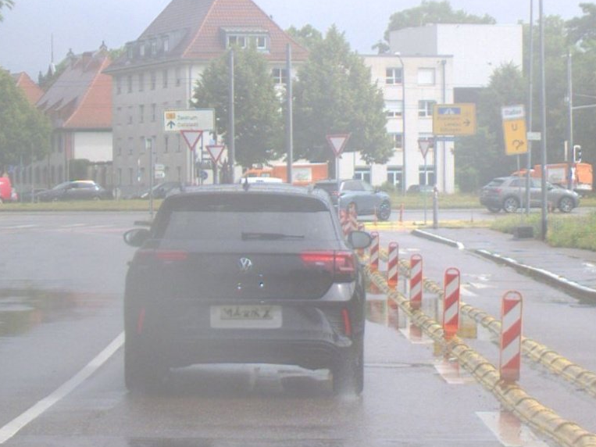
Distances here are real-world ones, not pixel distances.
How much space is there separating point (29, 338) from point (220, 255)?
147cm

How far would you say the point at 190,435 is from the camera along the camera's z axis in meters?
18.7

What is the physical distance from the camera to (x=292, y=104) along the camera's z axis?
18.7 m

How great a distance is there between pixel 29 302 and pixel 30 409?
0.75 m

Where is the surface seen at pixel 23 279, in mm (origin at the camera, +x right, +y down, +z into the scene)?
(-1924, 389, 18756)

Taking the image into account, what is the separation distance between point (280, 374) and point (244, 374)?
0.26 meters

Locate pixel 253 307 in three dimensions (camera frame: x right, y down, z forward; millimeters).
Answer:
(-309, 577, 18589)

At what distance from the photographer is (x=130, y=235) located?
1887cm

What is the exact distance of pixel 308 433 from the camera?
60.6 ft

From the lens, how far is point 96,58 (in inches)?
740

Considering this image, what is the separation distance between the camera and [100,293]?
739 inches

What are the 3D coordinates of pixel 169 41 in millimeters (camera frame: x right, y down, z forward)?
(-906, -1278, 18833)

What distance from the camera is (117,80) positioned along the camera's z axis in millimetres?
18772

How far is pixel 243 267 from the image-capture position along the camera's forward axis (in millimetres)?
18673

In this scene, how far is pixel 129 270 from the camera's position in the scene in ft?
61.2
